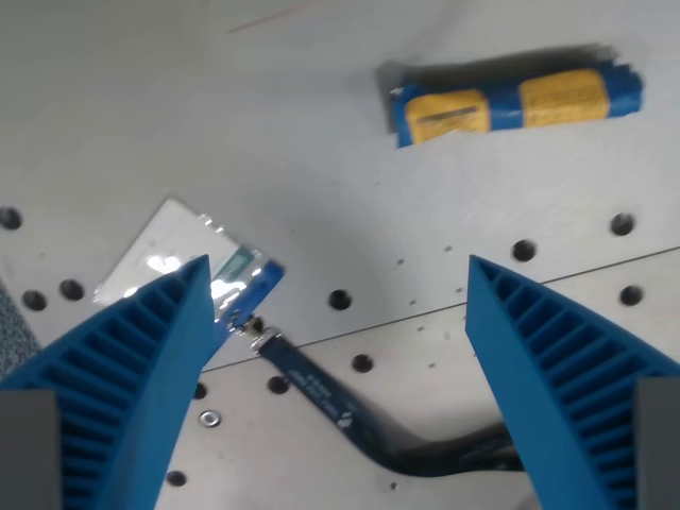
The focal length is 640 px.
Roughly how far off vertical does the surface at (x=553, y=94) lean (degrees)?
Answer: 60
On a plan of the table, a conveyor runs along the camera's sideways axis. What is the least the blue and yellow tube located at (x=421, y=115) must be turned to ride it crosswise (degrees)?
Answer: 83
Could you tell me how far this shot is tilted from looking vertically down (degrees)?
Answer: 25
